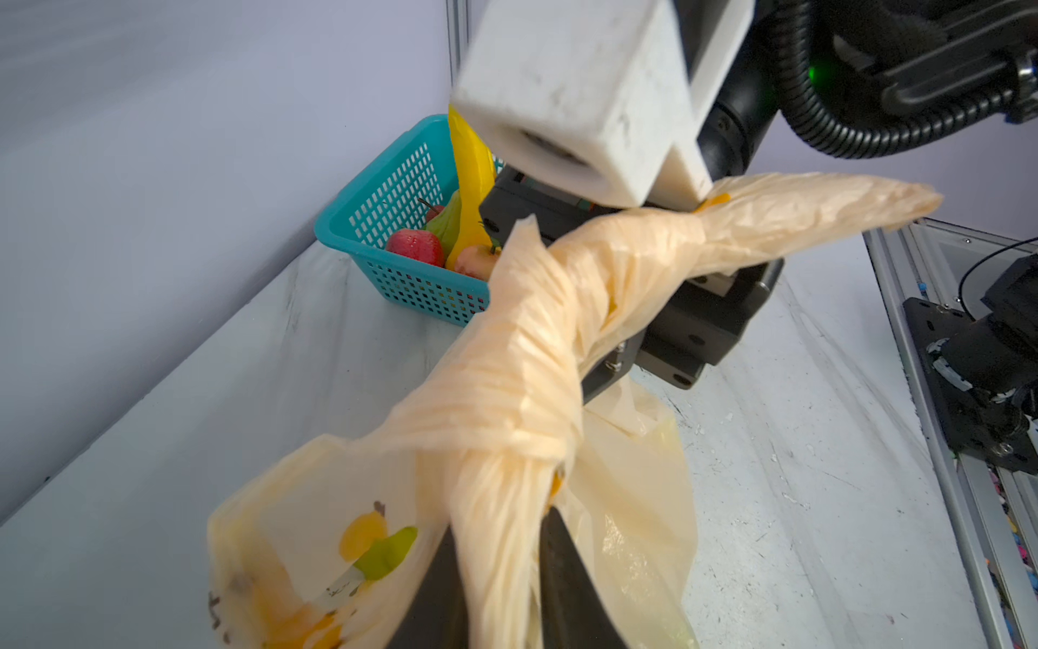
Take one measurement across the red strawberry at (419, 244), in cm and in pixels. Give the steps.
Physical size ≈ 5.4 cm
Opposite edges: (390, 235), (442, 252)
Size in the image = sqrt((442 - 390)^2 + (252 - 235)^2) = 55 px
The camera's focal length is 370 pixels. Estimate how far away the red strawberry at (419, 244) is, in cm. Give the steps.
Distance = focal length * physical size / size in the image = 370 * 5.4 / 55 = 36.3 cm
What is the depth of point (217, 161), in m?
0.364
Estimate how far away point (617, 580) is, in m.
0.268
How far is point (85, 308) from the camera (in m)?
0.303
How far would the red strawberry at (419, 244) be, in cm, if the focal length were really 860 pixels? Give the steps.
Distance = focal length * physical size / size in the image = 860 * 5.4 / 55 = 84.4 cm
